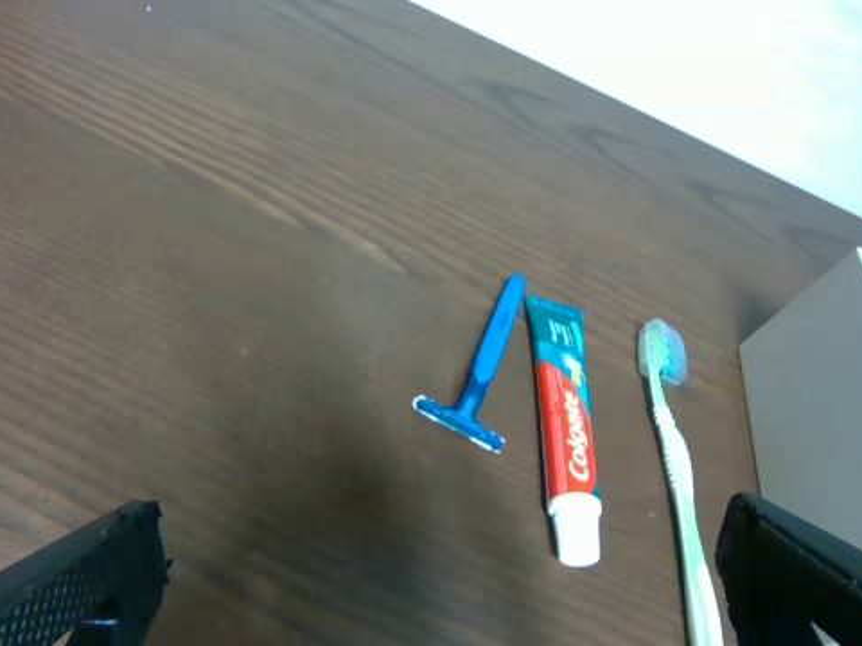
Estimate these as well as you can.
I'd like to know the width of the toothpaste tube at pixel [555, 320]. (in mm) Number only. 22
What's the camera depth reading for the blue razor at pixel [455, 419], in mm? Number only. 261
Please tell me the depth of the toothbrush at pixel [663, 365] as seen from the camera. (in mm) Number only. 322
